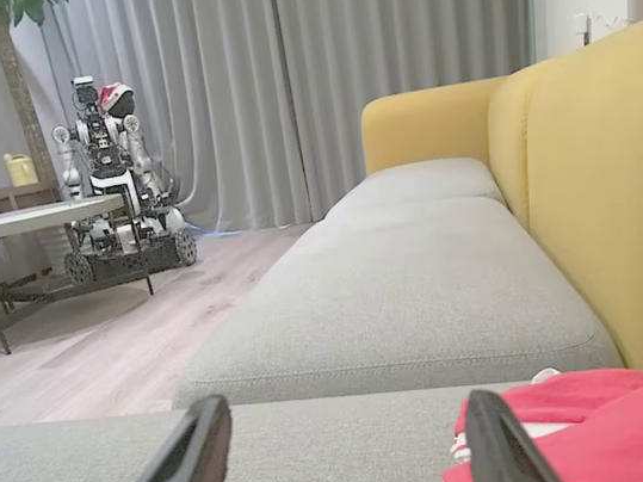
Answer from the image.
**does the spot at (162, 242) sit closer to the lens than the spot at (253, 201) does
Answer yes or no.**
yes

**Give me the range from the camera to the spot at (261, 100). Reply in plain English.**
Relative to the camera, the spot at (261, 100) sits at a depth of 377 centimeters.

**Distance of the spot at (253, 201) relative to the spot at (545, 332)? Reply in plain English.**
Taking depth into account, the spot at (545, 332) and the spot at (253, 201) are 330 centimeters apart.

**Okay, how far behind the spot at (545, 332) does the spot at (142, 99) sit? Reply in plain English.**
Subtracting the depth of the spot at (545, 332) from that of the spot at (142, 99) gives 327 centimeters.

